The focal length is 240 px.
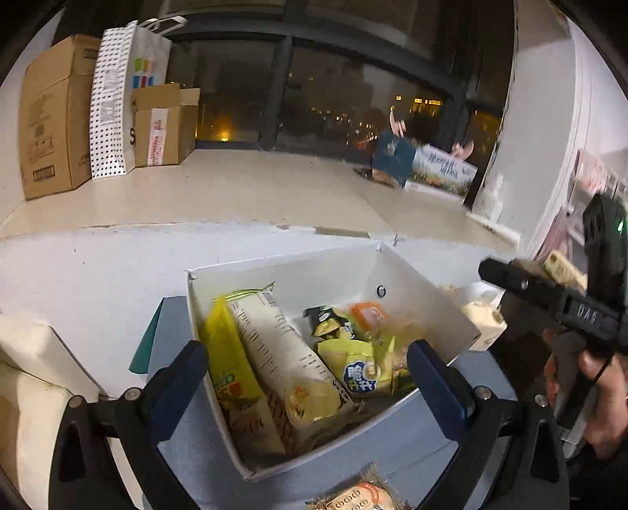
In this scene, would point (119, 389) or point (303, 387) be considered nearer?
point (303, 387)

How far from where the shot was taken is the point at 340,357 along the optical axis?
0.241 metres

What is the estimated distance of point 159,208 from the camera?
30.8 centimetres

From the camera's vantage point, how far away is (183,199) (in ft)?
1.128

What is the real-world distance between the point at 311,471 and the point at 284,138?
34.47 inches

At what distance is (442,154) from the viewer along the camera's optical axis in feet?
1.965

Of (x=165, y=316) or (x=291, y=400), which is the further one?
(x=165, y=316)

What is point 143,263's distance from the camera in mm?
296

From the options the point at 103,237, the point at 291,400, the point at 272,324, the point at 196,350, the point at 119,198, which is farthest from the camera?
the point at 119,198

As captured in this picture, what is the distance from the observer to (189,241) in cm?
29.7

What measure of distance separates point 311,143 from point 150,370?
2.661ft

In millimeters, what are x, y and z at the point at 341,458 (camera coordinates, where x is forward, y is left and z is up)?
(207, -35, -206)

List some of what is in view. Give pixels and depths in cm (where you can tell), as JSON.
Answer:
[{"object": "tall cracker sleeve", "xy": [283, 353], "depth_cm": 20.5}, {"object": "small dark sachet", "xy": [325, 318], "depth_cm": 28.0}, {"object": "orange-printed biscuit packet", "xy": [353, 498]}, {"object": "white cardboard box", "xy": [412, 294], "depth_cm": 32.7}, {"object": "yellow-green chip bag", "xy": [361, 371], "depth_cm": 22.0}, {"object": "blue-grey table", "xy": [188, 450], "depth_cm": 17.8}]

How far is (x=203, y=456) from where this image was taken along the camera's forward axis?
178mm

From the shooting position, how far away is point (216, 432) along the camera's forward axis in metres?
0.206

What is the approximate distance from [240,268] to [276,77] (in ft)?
2.237

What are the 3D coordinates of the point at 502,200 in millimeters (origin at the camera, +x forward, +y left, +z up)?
(590, -643, 238)

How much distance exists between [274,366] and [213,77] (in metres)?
0.832
